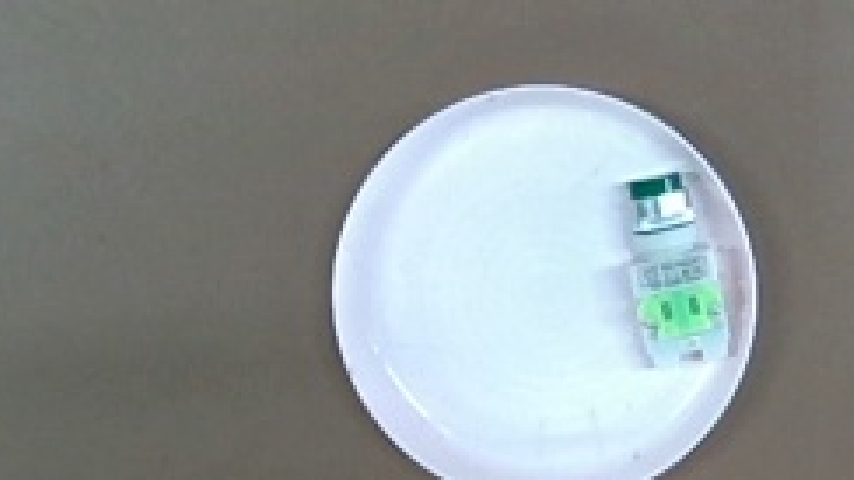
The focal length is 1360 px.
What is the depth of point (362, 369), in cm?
59.9
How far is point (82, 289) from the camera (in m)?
0.610
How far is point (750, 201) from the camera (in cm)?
59.8
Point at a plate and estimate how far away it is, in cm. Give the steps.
Pixel: (488, 317)
Edges: (334, 296), (754, 296)
Size in pixels = 754 - 334 = 420 px
Actual size ≈ 18.4 cm
Distance from the camera = focal length · actual size / size in pixels = 1360 · 18.4 / 420 = 59.6 cm
